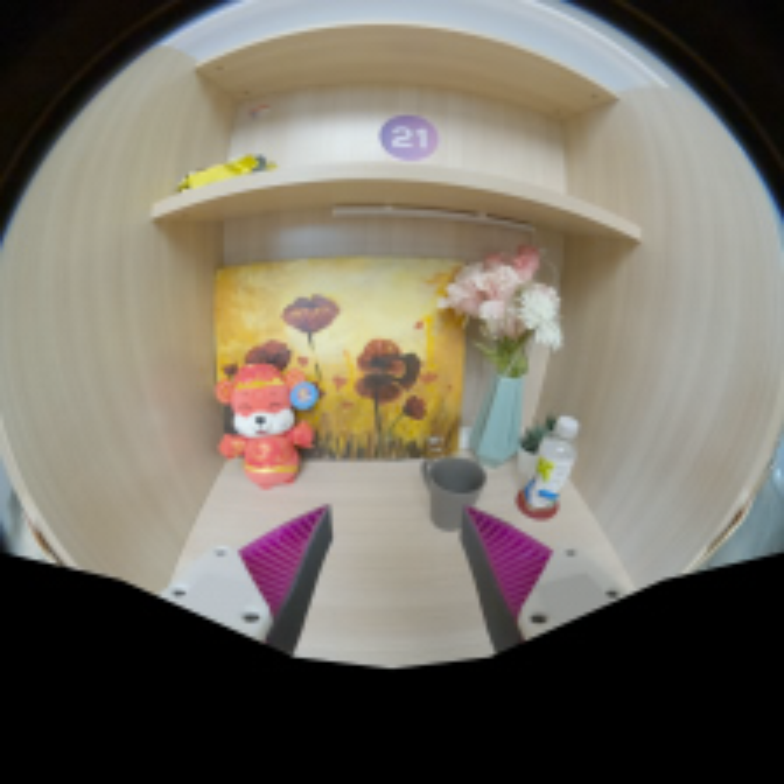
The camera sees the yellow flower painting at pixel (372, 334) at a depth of 56 cm.
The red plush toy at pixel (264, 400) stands 21 cm high.
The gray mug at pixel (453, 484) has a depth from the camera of 49 cm.
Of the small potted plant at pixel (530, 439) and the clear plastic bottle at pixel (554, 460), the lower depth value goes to the clear plastic bottle.
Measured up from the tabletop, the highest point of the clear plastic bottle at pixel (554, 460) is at 17 cm.
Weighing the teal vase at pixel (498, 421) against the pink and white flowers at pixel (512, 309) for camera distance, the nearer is the pink and white flowers.
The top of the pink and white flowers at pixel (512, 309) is 42 cm above the tabletop.
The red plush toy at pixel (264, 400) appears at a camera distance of 48 cm.
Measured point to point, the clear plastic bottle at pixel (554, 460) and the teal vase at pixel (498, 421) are 14 cm apart.
